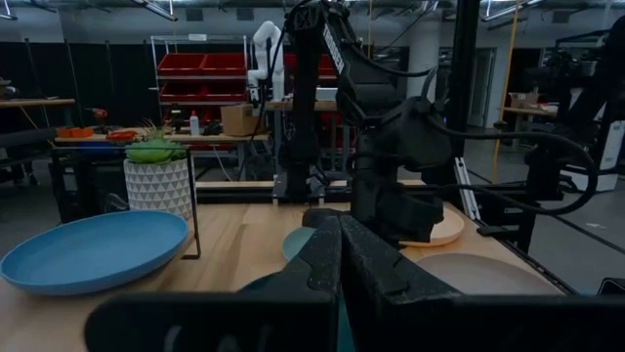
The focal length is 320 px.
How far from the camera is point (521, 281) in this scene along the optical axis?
0.450 m

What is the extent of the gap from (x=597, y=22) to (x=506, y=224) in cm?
594.0

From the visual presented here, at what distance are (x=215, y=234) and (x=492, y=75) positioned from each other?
5617 mm

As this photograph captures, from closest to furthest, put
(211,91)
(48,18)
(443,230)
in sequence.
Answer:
(443,230)
(211,91)
(48,18)

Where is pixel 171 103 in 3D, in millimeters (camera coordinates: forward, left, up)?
(3603, 1641, 871)

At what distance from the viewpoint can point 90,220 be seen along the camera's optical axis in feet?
1.591

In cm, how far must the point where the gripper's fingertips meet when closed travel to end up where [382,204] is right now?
28.7

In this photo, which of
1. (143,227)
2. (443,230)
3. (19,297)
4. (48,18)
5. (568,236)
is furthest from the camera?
(48,18)

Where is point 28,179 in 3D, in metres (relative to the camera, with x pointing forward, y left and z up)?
(3.569, 3.263, -0.001)

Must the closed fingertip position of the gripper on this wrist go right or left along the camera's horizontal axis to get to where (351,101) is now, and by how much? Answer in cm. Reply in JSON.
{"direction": "right", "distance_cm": 3.7}

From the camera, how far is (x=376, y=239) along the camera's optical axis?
87 mm

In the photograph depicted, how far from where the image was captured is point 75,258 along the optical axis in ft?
1.399

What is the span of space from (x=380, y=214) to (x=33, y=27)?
6.048 metres

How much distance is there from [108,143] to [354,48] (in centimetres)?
300.4

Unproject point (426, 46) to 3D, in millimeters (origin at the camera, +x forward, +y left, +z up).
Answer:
(4904, -1739, 2071)

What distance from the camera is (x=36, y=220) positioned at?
2.808m

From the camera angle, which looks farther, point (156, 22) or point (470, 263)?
point (156, 22)

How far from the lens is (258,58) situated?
8.247 ft

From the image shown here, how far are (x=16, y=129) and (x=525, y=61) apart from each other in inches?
268.50

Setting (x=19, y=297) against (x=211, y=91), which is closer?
(x=19, y=297)

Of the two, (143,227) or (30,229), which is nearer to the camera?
(143,227)

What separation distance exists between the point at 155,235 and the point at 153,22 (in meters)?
5.192

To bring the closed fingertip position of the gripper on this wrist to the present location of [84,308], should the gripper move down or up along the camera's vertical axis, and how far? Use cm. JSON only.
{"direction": "down", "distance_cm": 11.6}

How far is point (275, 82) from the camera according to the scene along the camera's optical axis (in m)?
2.600

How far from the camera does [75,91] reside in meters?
4.013

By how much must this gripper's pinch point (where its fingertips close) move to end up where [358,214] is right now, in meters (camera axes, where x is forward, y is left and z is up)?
(0.289, -0.045, -0.025)

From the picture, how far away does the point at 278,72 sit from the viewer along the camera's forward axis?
2.584 m
